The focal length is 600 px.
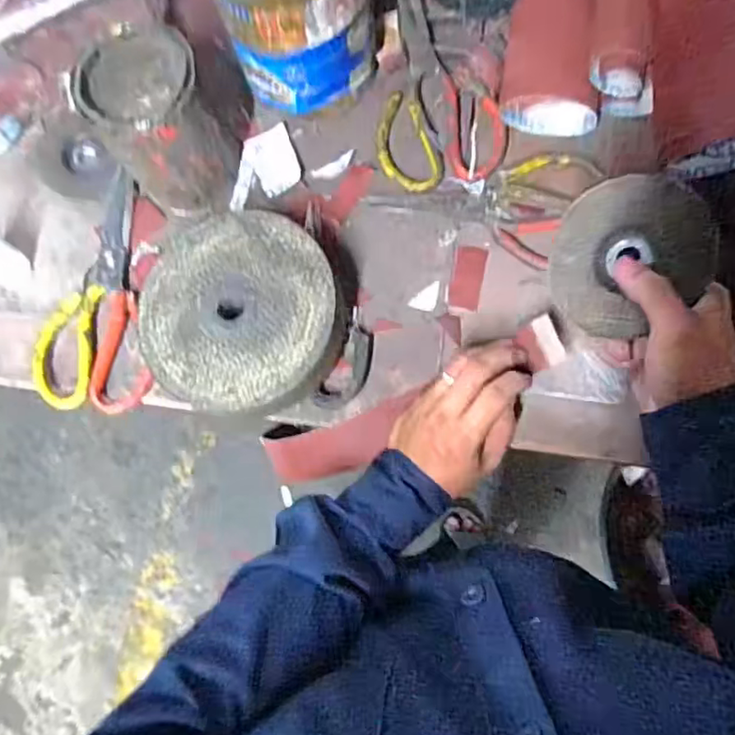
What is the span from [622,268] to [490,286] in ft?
0.54

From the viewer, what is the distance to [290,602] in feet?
1.24

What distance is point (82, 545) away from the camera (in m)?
1.44

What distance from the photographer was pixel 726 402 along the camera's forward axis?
50.0cm

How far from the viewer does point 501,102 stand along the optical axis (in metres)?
0.55

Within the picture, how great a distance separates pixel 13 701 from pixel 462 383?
60.72 inches

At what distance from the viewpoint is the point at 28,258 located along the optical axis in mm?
565

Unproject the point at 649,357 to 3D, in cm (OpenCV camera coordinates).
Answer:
(17.6, -0.6, 37.7)

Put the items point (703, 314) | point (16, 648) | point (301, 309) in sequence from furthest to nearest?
point (16, 648)
point (301, 309)
point (703, 314)

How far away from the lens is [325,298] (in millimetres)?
475

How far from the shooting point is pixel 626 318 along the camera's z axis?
0.39 meters

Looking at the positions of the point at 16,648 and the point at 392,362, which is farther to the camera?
the point at 16,648

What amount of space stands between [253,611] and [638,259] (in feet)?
1.08

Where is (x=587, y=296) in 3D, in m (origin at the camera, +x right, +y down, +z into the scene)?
(0.140, -0.045, 0.390)

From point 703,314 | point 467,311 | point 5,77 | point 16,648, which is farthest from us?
point 16,648

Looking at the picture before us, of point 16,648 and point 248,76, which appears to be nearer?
point 248,76

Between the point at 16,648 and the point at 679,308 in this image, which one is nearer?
the point at 679,308

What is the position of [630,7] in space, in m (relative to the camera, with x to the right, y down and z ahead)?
(0.212, -0.290, 0.508)

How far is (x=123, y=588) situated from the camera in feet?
4.67

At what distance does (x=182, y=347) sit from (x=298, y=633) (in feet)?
0.80

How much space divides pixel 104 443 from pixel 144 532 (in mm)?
236

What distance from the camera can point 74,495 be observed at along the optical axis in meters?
1.46

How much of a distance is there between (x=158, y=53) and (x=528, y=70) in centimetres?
30.5
